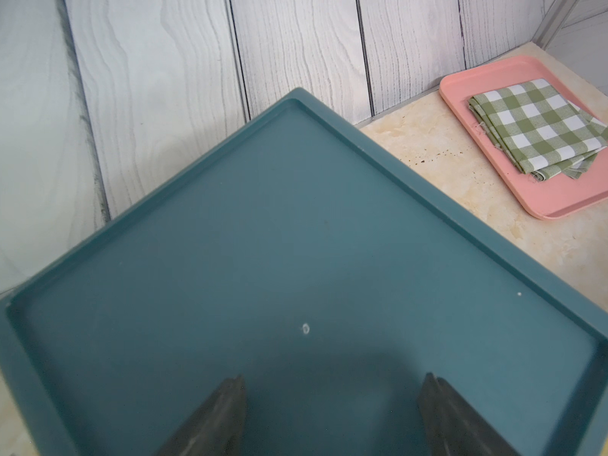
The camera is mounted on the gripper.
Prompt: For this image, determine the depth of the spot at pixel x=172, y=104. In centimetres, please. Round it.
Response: Around 31 centimetres.

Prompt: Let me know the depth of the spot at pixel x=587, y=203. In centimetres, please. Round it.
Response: Around 35 centimetres.

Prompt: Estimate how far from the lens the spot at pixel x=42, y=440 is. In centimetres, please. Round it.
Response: Around 9 centimetres.

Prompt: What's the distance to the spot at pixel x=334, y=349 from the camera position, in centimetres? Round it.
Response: Around 10 centimetres.

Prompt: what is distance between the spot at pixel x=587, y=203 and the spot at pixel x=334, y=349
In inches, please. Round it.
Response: Around 19 inches.

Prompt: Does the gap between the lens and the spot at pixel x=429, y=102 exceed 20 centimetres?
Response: Yes.

